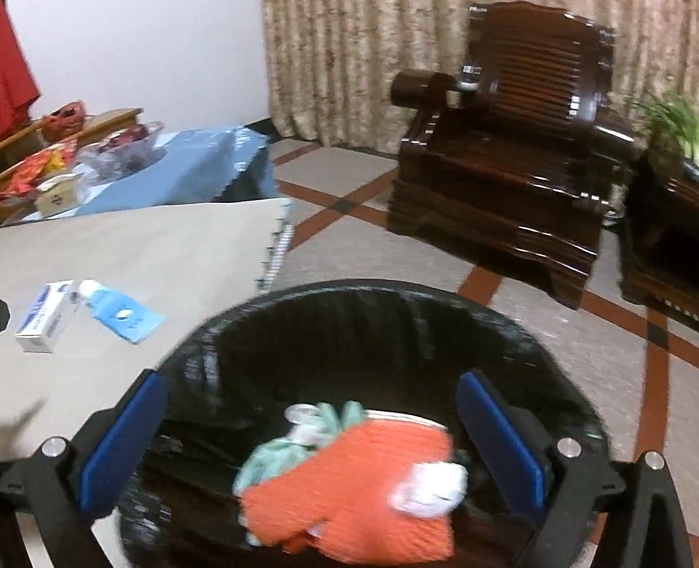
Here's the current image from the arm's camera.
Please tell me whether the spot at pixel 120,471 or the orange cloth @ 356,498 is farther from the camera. the orange cloth @ 356,498
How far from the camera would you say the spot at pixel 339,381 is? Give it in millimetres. 356 millimetres
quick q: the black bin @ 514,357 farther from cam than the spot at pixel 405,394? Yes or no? no
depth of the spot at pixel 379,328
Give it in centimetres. 35 centimetres
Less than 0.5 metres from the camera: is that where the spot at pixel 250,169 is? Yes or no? no
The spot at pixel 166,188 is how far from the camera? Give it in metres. 0.66 metres
